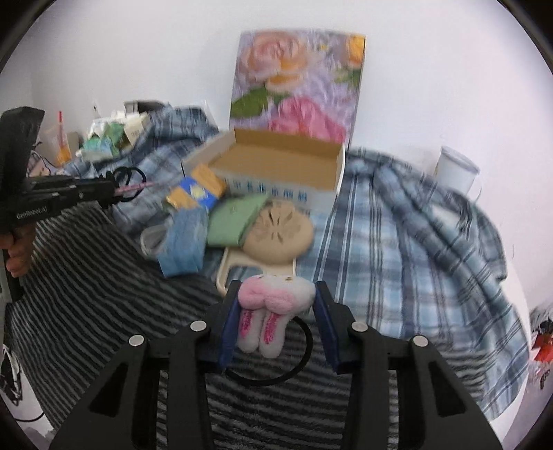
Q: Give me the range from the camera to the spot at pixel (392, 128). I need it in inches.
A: It's about 16.3 in away.
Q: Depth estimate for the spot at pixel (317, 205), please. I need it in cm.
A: Depth: 27.5 cm.
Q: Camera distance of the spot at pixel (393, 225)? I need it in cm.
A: The camera is 27.3 cm from the spot at pixel (393, 225).
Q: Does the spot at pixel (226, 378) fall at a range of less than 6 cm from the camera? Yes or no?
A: No.
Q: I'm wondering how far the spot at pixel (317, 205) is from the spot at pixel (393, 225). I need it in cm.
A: It comes to 11.8 cm.
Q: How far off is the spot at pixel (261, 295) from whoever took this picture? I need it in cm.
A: The depth is 9.9 cm.
